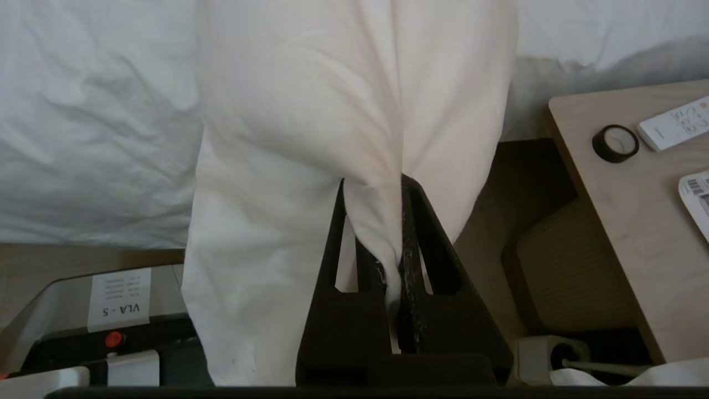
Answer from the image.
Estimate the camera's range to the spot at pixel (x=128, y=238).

~64.2 cm.

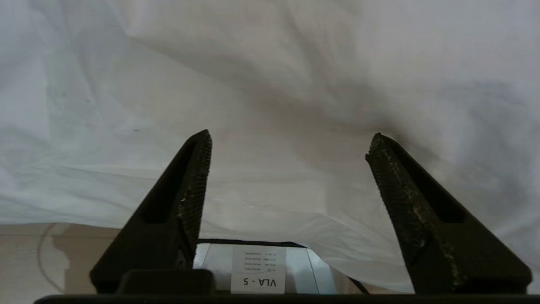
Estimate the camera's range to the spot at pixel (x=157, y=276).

~5.9 cm.

